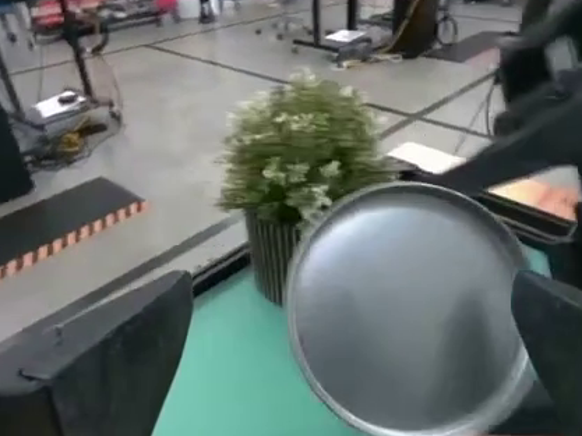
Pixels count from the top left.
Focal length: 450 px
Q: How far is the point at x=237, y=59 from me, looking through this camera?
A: 177.0 inches
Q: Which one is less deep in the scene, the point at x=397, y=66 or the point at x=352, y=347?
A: the point at x=352, y=347
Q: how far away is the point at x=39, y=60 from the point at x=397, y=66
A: 124.3 inches
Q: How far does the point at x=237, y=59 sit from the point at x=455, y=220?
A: 184.3 inches
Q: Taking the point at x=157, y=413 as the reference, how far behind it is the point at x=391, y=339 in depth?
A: 1.0 inches
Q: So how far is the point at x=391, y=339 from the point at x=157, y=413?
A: 2.3 inches
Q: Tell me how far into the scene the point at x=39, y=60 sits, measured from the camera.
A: 158.0 inches
